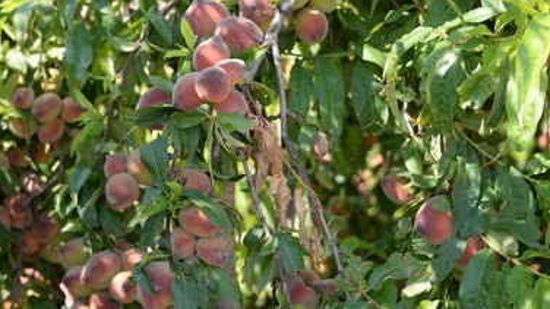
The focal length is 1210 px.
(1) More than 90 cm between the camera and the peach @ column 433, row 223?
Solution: Yes.
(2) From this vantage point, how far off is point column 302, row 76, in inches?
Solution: 70 in.
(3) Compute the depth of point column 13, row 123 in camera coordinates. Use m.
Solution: 2.08 m.
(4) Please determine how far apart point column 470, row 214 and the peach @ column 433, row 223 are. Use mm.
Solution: 53 mm.
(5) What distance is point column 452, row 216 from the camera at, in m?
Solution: 1.61 m.
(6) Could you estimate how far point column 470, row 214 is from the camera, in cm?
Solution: 157 cm.
